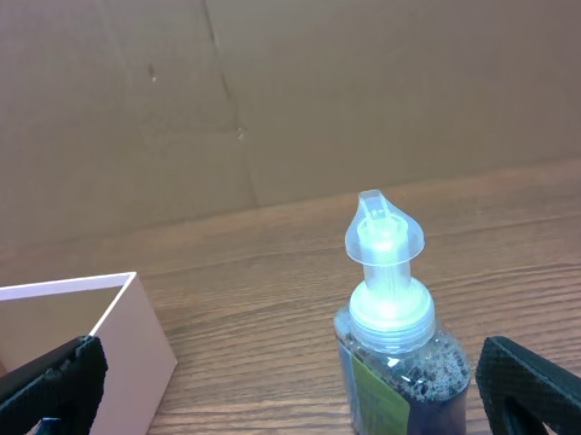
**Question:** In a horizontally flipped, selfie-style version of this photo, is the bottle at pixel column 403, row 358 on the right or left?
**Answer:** left

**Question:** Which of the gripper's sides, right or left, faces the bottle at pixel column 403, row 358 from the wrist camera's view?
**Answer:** right

